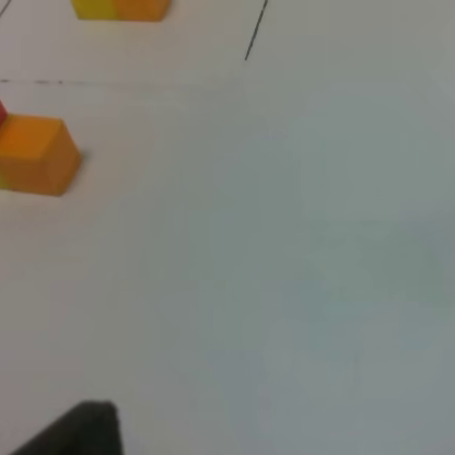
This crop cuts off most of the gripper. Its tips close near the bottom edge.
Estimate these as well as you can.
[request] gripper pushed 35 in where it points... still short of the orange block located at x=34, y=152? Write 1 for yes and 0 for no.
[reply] 0
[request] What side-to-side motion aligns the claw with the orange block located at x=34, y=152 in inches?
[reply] 8.2 in left
